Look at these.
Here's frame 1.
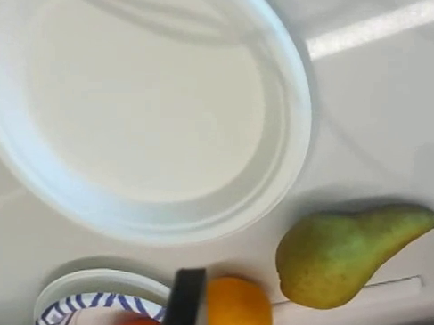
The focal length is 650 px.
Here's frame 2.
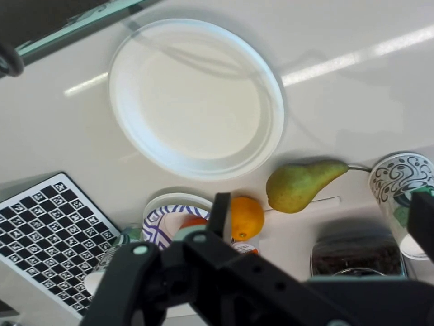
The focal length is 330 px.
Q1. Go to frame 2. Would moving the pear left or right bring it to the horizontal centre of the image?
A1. left

